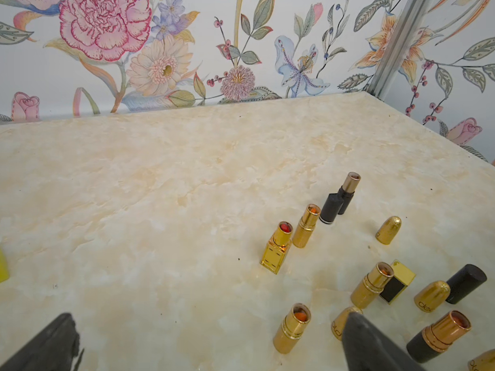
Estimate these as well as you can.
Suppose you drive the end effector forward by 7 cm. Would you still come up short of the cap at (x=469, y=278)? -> Yes.
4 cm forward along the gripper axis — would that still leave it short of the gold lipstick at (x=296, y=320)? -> Yes.
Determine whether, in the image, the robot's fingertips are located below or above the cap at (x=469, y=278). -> Below.
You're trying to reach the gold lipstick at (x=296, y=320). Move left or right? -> Right.
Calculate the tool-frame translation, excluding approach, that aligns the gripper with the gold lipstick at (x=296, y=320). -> Right: 7.1 cm, down: 11.4 cm.
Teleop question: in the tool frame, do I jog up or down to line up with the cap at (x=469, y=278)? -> Down.
